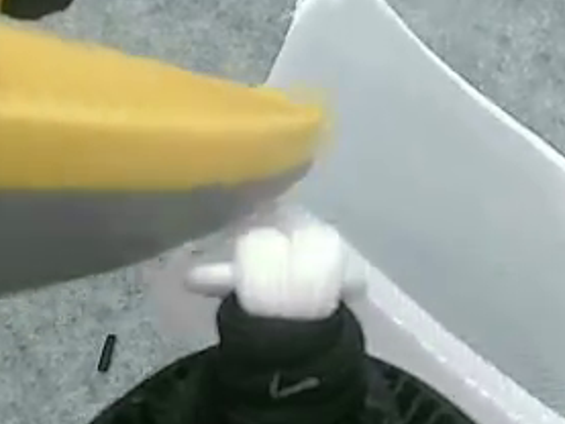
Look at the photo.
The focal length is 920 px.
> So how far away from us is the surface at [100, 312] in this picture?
0.313 m.
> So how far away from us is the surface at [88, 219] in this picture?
0.095 m.
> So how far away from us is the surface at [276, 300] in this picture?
0.114 m.
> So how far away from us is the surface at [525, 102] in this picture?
0.343 m.
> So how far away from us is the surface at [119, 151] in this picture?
0.094 m.
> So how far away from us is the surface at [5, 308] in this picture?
0.312 m.
